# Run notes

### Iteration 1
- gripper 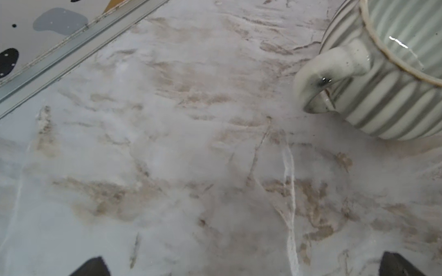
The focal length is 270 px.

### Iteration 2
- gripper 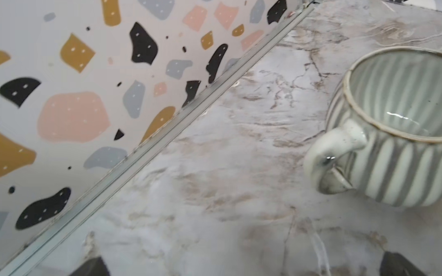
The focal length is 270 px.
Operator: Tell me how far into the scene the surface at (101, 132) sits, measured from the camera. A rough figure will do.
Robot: Roughly 299 mm from the viewpoint.
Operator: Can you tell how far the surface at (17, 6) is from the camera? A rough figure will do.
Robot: I'd say 207 mm.
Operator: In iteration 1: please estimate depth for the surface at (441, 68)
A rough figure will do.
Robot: Approximately 171 mm.
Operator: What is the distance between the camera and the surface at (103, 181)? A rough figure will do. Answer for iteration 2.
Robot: Around 320 mm.
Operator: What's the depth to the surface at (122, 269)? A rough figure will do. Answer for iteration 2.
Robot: About 208 mm from the camera.
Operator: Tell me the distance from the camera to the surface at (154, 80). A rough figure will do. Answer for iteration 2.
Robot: 321 mm or so.
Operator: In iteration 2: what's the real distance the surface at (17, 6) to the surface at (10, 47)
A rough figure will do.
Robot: Around 28 mm.
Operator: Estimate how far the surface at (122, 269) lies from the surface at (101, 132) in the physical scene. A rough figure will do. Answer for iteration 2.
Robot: Around 140 mm.
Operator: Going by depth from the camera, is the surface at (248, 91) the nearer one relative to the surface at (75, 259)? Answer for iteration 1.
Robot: no
